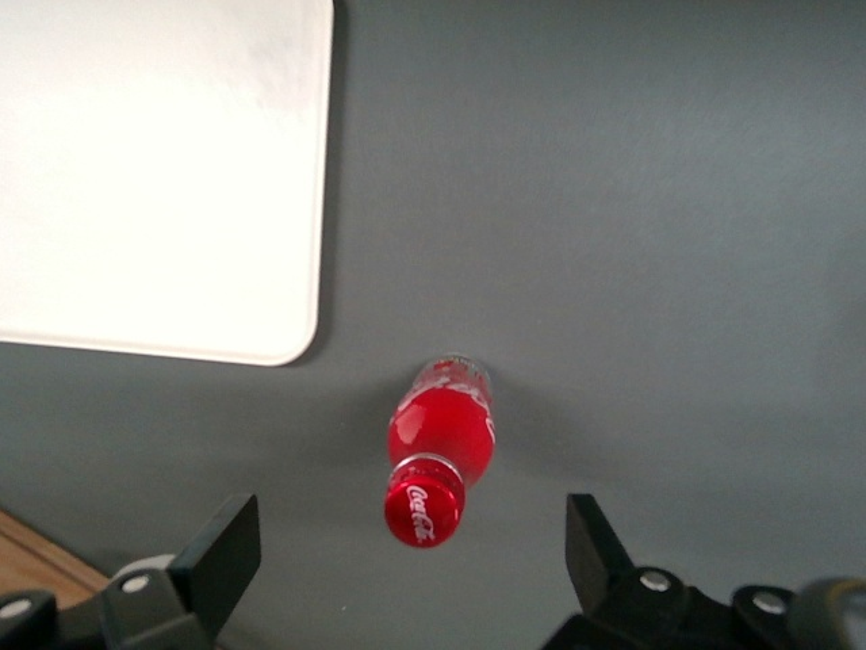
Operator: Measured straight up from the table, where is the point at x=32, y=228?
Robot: approximately 0.0 cm
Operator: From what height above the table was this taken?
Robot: approximately 34.2 cm
